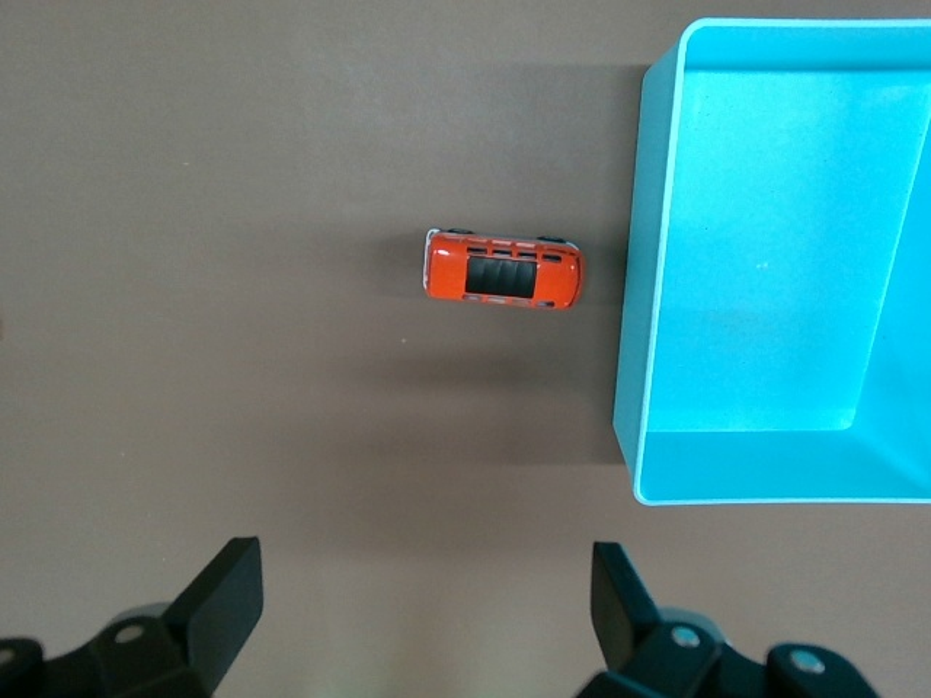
Does aligning the hand with the blue box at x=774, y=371 involve moving right? Reply YES or NO. YES
How far is it, along the gripper's heading, from the fingertips to the blue box? Reply in plain English. 13.0 inches more.
